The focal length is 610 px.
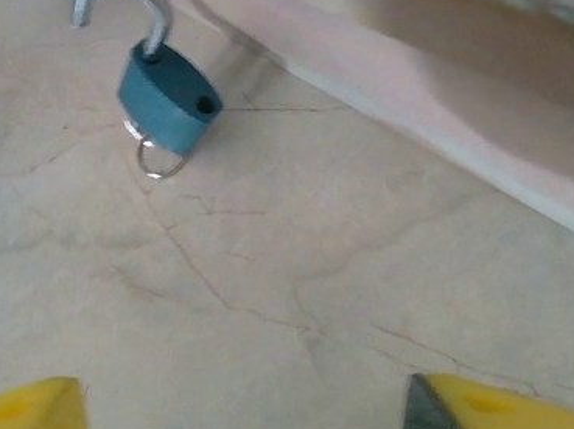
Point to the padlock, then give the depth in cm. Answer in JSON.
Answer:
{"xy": [168, 103], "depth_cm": 13.5}

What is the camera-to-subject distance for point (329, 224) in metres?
0.137

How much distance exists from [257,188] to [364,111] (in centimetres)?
3.2

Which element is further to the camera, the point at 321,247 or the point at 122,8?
the point at 122,8

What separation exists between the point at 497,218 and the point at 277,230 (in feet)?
0.158

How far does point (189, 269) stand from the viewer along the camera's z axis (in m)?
0.153

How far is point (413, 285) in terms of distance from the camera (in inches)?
4.87

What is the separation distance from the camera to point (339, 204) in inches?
5.39

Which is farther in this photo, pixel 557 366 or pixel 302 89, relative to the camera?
pixel 302 89

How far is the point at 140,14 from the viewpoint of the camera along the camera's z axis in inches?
7.58

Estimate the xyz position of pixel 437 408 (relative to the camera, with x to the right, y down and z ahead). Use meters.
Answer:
(0.020, 0.025, 0.083)

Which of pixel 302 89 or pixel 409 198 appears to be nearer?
pixel 409 198

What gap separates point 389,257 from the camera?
128mm

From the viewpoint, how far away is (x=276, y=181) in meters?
0.147

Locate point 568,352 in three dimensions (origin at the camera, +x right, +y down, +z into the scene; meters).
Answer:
(0.047, 0.023, 0.107)

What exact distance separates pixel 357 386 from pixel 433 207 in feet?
0.127

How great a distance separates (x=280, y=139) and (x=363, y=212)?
0.030m

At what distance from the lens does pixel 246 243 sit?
0.481ft
